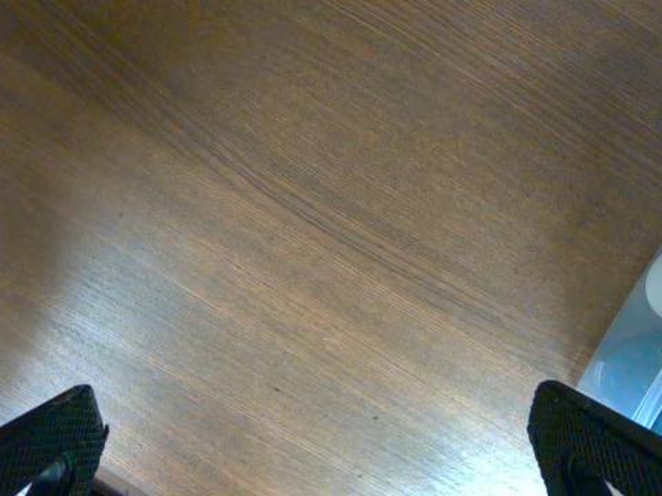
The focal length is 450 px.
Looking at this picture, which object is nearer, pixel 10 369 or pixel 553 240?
pixel 553 240

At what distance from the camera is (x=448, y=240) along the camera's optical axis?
0.379 m

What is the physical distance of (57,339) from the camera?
40.9 centimetres

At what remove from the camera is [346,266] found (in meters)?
0.386

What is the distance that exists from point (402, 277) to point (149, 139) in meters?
0.249

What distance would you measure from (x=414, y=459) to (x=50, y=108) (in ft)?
1.475

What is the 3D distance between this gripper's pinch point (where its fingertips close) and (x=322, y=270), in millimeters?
293

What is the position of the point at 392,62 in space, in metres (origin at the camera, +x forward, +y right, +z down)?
(0.367, 0.050, -0.152)

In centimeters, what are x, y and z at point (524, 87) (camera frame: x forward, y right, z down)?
(36.3, 15.6, -13.0)

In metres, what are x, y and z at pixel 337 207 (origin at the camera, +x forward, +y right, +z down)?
(0.381, 0.005, -0.034)

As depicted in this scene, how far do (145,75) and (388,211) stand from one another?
0.238 meters

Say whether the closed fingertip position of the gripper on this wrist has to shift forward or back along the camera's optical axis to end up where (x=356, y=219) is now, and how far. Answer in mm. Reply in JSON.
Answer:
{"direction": "forward", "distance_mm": 286}

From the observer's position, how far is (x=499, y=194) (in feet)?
1.222

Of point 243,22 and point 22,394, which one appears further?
point 22,394

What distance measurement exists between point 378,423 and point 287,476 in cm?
9.9

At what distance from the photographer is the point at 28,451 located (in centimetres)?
7.0

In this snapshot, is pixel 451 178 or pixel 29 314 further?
pixel 29 314

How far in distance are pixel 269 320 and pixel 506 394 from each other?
21.6 centimetres

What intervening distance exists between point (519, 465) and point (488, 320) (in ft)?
0.440

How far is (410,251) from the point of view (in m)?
0.382

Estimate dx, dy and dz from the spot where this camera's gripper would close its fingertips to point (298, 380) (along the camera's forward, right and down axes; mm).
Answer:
(304, -26, 85)

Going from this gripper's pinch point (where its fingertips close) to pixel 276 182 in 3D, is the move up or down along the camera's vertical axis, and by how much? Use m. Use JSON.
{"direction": "up", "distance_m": 0.090}

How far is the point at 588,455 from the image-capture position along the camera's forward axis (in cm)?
7.8

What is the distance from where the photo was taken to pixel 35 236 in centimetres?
39.9

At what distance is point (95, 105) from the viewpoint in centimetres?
38.4
